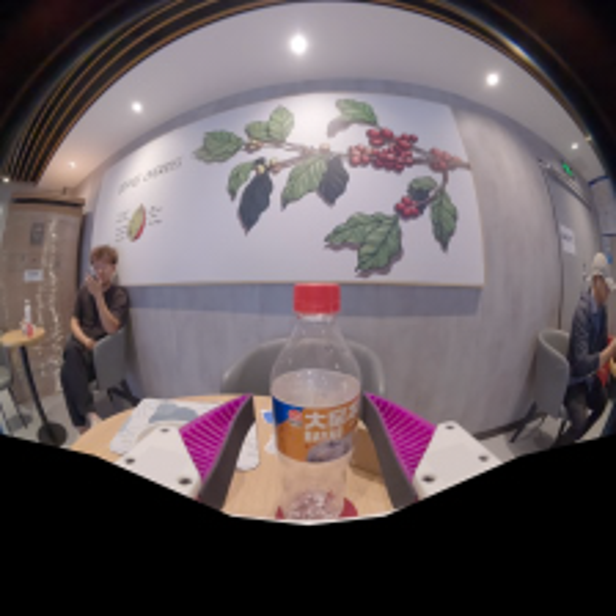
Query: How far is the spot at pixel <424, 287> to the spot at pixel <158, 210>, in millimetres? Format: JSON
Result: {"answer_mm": 1704}
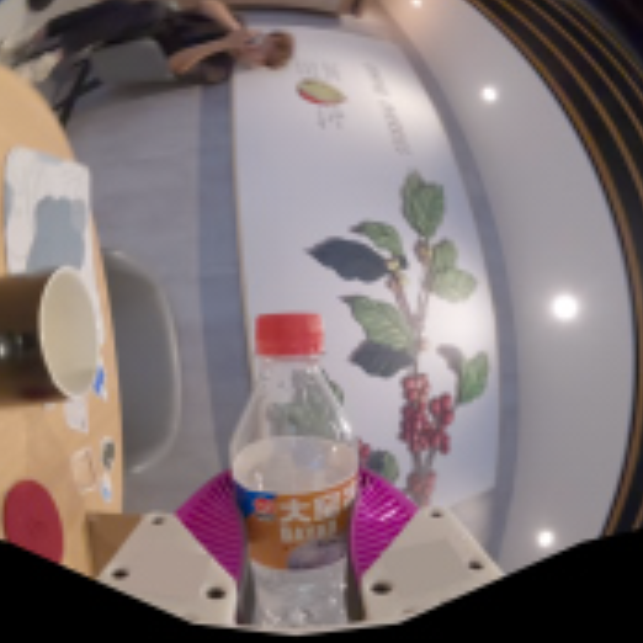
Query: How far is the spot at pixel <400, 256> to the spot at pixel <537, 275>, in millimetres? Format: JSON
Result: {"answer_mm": 809}
